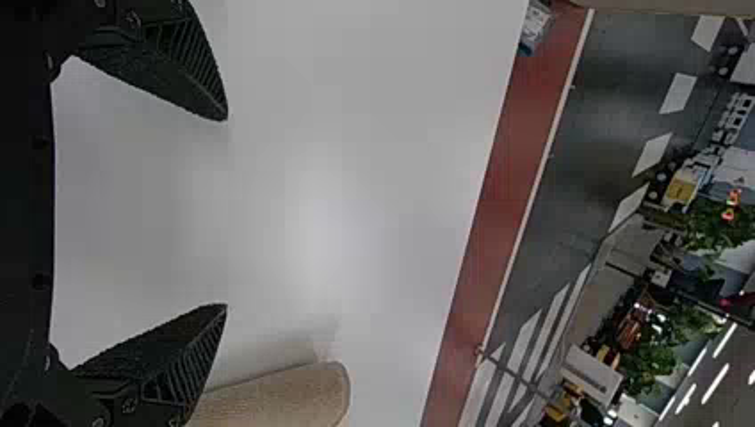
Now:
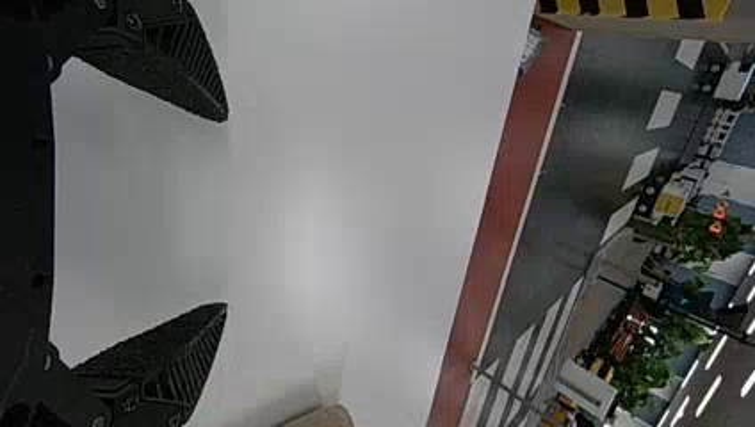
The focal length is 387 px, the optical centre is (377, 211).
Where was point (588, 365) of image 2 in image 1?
[594, 352]
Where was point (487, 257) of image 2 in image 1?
[493, 241]
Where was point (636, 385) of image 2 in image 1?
[643, 372]
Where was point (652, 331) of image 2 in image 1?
[660, 319]
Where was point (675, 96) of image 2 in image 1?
[690, 80]
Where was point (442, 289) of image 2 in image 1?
[442, 259]
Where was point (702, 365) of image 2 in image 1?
[710, 353]
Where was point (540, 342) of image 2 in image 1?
[546, 328]
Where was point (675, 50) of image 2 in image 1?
[692, 30]
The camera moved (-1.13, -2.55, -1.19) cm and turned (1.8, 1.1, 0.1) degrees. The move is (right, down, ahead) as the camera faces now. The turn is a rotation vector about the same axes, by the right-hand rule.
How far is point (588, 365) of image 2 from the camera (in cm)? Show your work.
Match in image 1: (594, 352)
Lens distortion: small
Without the rotation = (594, 352) rotated by (-1.8, -1.1, -0.1) degrees = (587, 364)
Shift in x = 587 - 588 = -1 px, too small to triangulate
Depth ~ 823.9 cm
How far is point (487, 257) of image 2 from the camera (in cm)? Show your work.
Match in image 1: (493, 241)
Lens distortion: small
Without the rotation = (493, 241) rotated by (-1.8, -1.1, -0.1) degrees = (485, 253)
Shift in y = 253 - 257 = -4 px, too small to triangulate
Depth ~ 281.5 cm
